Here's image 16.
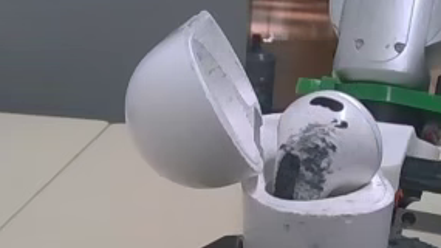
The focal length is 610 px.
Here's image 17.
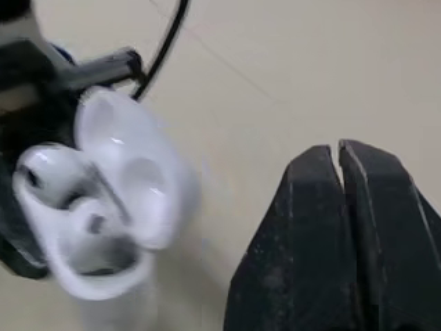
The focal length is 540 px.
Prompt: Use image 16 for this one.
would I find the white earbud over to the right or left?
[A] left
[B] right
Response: [B]

